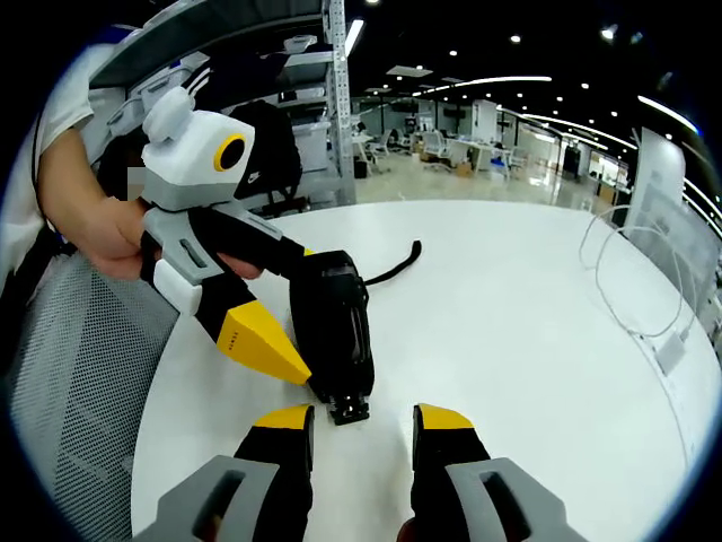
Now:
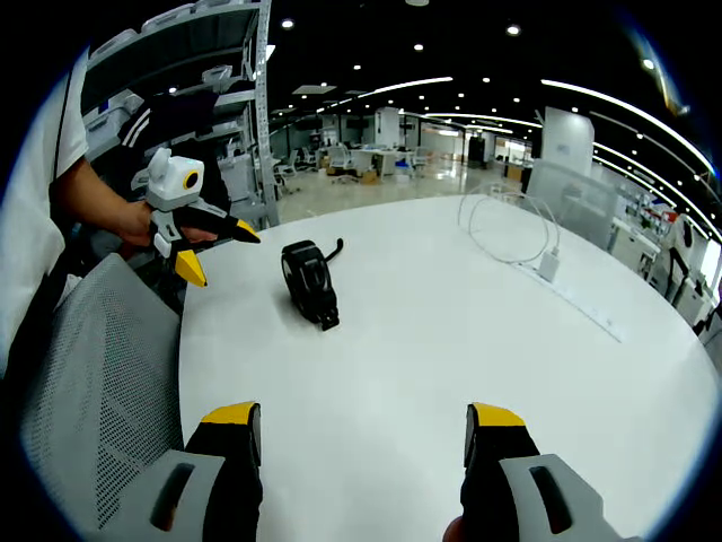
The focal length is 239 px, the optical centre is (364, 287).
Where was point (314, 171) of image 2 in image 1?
[407, 154]
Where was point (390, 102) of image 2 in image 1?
[488, 95]
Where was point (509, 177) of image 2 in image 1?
[601, 197]
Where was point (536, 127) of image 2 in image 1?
[631, 147]
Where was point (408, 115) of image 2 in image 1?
[506, 113]
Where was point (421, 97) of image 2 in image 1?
[519, 95]
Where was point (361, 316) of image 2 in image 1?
[415, 410]
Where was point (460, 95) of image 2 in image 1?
[559, 99]
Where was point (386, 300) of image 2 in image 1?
[466, 384]
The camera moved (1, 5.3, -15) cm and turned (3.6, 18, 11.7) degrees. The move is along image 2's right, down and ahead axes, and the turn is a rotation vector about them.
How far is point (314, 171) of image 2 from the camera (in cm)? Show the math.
Same point in image 1: (407, 154)
Lens distortion: too large to triangulate
Depth ≈ 484.9 cm
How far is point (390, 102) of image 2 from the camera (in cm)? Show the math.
Same point in image 1: (488, 95)
Lens distortion: too large to triangulate
Depth ≈ 452.0 cm
